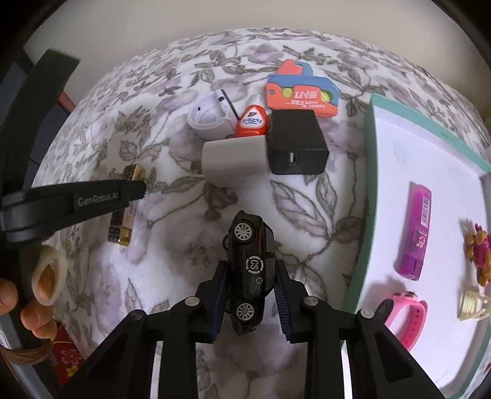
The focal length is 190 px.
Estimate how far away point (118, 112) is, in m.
0.236
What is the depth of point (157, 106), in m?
0.217
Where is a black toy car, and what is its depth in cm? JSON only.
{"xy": [249, 240], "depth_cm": 10.5}
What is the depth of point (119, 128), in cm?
22.1
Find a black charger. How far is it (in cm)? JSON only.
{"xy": [297, 149], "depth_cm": 12.0}
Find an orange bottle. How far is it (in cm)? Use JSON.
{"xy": [253, 122], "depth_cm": 14.7}
